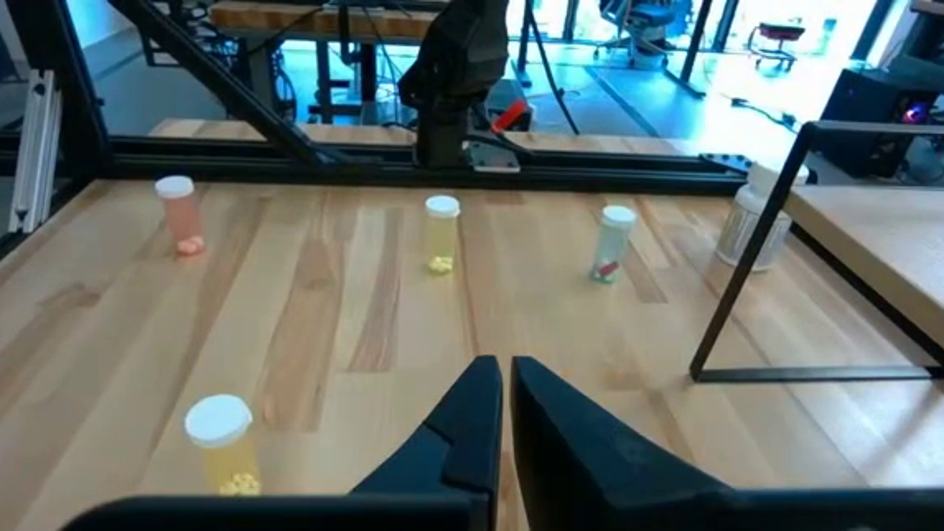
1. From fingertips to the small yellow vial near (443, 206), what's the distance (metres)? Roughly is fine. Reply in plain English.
Straight-line range from the fingertips to the small yellow vial near (443, 206): 0.32 m.
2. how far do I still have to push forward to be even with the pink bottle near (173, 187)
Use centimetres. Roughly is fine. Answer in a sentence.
Looking down the gripper's axis, the fingertips are behind the pink bottle near (173, 187) by 33 cm.
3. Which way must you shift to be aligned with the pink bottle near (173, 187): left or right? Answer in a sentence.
In the photo, the pink bottle near (173, 187) is found to the left of the gripper.
